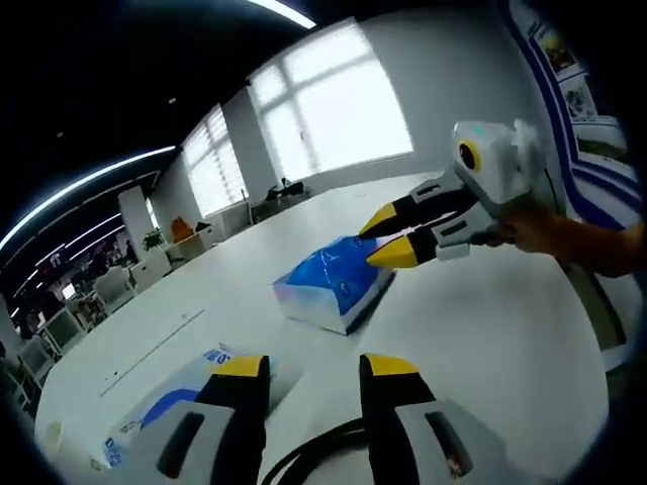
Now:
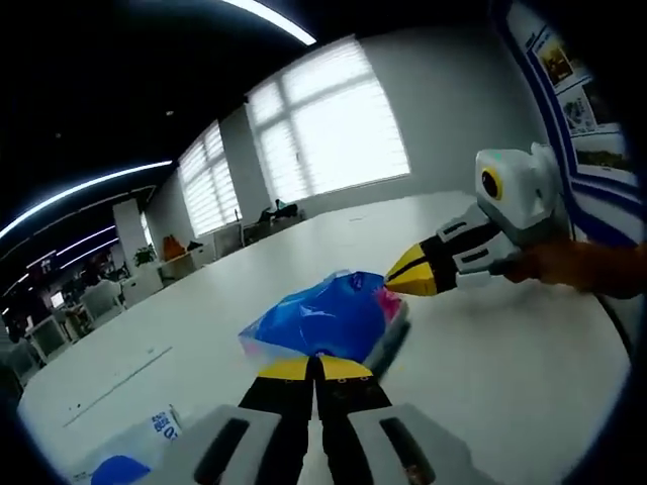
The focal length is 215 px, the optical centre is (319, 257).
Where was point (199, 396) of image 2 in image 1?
[237, 338]
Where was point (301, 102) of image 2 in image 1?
[304, 83]
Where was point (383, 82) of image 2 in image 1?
[384, 63]
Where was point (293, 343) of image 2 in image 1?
[319, 282]
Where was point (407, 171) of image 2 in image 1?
[410, 149]
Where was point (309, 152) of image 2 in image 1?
[314, 131]
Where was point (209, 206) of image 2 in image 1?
[216, 187]
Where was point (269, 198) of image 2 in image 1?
[275, 177]
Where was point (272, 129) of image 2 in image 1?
[276, 110]
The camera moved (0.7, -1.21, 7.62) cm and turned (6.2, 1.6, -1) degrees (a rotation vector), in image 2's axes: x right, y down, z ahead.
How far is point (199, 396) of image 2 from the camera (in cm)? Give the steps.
In image 1: (237, 338)
Lens distortion: too large to triangulate
Estimated depth ≈ 16.1 cm
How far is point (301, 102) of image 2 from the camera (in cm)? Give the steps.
In image 1: (304, 83)
Lens distortion: too large to triangulate
Estimated depth ≈ 215.5 cm
